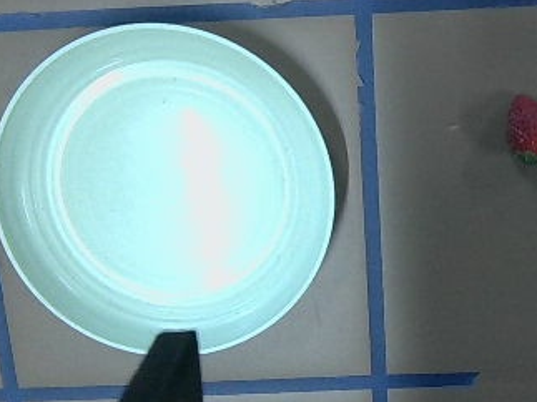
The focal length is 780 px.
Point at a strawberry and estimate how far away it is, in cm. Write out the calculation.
Location: (534, 125)
Edges: (534, 100), (534, 161)
Size in the image = 161 - 100 = 61 px
Actual size ≈ 3.5 cm
Depth = focal length · actual size / size in the image = 780 · 3.5 / 61 = 44.8 cm
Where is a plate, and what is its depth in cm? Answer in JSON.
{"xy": [160, 176], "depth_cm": 46.0}
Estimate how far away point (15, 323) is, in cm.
49.0
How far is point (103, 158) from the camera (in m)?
0.457
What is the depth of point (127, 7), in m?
0.444
